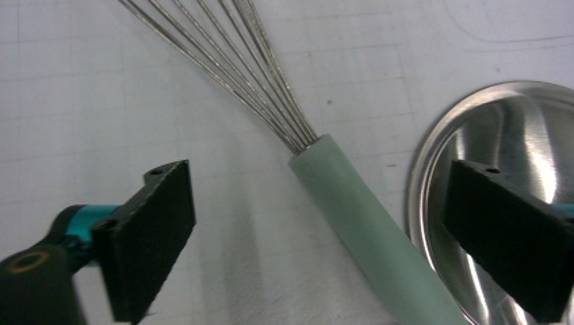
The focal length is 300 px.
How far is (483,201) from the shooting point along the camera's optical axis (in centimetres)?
7.9

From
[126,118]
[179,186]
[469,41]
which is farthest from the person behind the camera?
[469,41]

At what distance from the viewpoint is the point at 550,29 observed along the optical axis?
0.555ft

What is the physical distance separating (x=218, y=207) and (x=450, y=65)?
144mm

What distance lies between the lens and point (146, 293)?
6.6 cm

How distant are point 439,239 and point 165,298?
12.8cm

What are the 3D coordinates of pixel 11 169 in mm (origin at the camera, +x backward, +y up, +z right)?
(-132, -4, -125)

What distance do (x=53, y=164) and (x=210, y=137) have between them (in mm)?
72

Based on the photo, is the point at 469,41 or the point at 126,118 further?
the point at 469,41

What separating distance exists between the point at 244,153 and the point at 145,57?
0.069 m

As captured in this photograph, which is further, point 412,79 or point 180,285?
point 412,79

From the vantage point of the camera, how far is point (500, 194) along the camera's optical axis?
0.074m

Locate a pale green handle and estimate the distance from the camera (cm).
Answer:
[366,224], 12.1 cm

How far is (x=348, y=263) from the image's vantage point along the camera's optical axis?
13.8 cm

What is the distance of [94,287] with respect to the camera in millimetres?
120

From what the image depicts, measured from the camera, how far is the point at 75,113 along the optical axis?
139 millimetres

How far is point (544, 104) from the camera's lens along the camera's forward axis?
0.510 feet

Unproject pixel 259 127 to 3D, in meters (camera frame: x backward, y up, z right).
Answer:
(-0.145, 0.017, -0.014)
